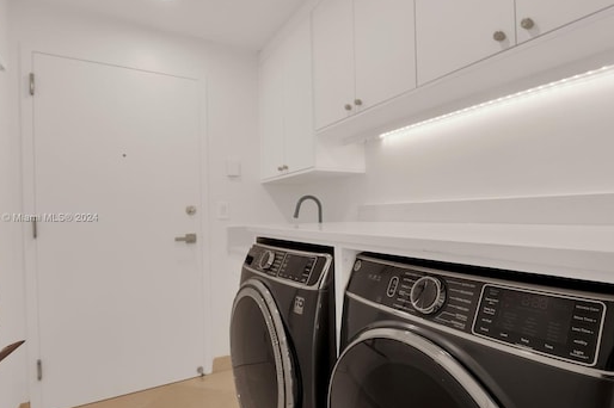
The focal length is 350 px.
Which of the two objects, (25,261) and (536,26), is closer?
(536,26)

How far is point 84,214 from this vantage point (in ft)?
7.14

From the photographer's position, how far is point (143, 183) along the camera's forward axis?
233 cm

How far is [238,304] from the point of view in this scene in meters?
1.39

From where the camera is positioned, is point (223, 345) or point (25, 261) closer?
point (25, 261)

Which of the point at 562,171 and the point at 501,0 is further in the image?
the point at 562,171

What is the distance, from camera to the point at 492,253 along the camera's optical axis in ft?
1.97

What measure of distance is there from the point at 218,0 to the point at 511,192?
1887 millimetres

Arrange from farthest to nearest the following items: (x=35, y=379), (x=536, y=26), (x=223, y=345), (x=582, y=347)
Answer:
(x=223, y=345)
(x=35, y=379)
(x=536, y=26)
(x=582, y=347)

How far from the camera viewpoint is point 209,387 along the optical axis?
227 centimetres

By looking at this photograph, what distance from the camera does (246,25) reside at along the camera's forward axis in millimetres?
2354

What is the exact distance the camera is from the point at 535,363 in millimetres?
483

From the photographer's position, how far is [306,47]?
2.07m

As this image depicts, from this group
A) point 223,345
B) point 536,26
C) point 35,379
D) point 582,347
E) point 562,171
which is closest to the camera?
point 582,347

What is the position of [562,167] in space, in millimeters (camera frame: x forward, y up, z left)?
(1176, 127, -892)

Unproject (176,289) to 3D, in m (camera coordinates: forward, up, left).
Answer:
(2.39, -0.58, 0.87)

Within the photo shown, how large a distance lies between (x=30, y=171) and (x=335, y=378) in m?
2.10

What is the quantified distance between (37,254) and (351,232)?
1955 mm

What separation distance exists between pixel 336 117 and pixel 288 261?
0.89m

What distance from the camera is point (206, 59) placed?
2563 mm

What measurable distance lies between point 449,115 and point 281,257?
39.0 inches

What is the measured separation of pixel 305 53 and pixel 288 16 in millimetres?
351

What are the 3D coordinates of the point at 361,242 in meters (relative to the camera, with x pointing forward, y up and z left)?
(0.93, -0.11, -0.15)
